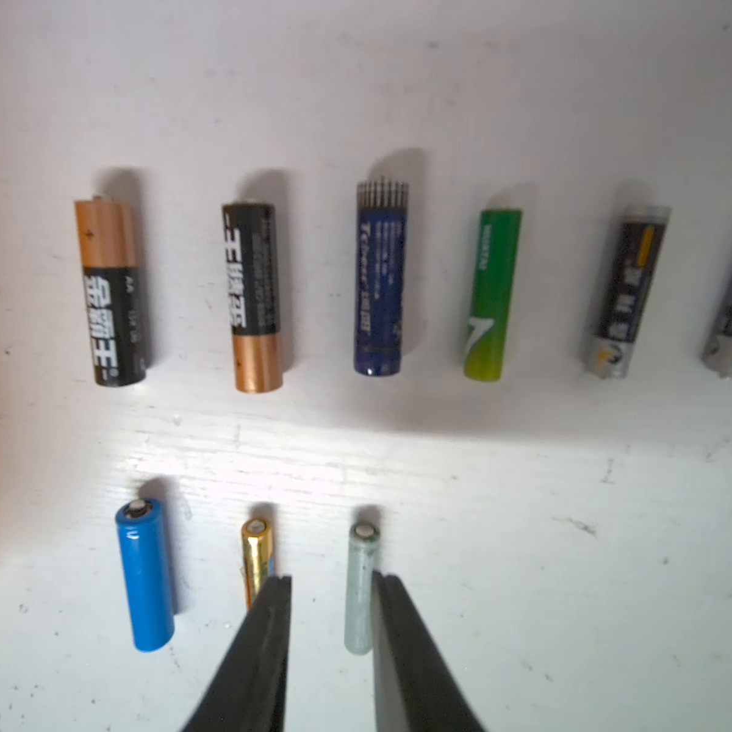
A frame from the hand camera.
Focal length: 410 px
(1) Need the blue battery at 139,516's length. A rough figure will do. Tell me briefly.
Solution: close to 0.05 m
(2) What's the z-distance of the gold battery at 258,532 from the camera? A rough figure will do. Tell me briefly.
Solution: Looks like 0.13 m.
(3) How far away from the viewer does the blue battery at 139,516 sit? A rough figure will do. Tell me briefly.
Solution: Roughly 0.13 m.
